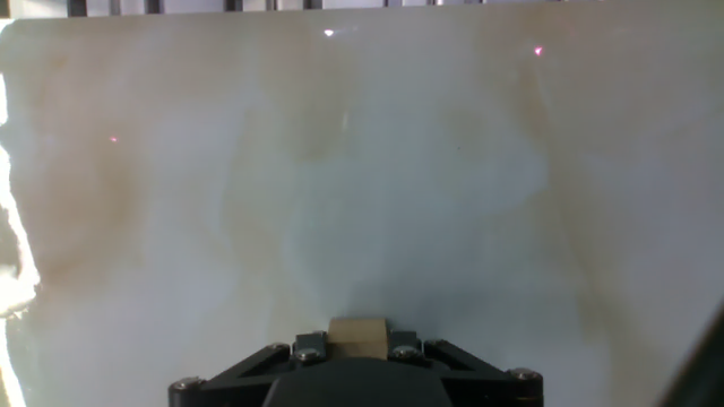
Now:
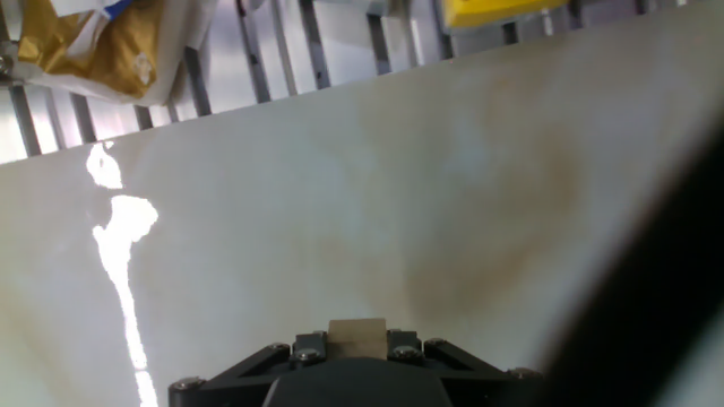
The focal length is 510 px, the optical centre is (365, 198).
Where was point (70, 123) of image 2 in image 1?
out of view
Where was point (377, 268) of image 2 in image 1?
out of view
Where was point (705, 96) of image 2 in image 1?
[289, 123]
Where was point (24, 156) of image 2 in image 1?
out of view
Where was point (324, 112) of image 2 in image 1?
out of view
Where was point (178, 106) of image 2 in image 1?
out of view
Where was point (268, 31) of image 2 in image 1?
out of view
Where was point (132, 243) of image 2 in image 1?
out of view
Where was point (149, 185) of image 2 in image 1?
out of view
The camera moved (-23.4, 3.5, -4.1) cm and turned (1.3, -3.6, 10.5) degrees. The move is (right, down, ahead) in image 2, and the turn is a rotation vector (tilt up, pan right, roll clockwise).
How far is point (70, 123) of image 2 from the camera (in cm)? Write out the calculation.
Same point in image 1: out of view, so can't triangulate
Depth ≈ 33.3 cm
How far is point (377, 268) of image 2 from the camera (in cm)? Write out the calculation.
Same point in image 1: out of view, so can't triangulate
Depth ≈ 33.4 cm
